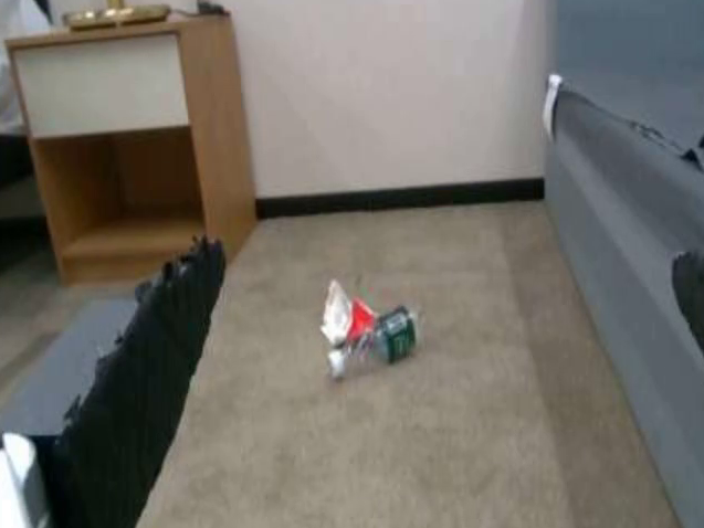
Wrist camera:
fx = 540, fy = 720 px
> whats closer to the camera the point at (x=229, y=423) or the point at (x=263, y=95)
the point at (x=229, y=423)
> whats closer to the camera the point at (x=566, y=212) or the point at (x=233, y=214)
the point at (x=566, y=212)
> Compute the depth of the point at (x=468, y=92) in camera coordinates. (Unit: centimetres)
145 centimetres
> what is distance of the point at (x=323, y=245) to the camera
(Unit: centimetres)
140 centimetres
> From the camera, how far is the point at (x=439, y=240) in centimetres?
134 centimetres
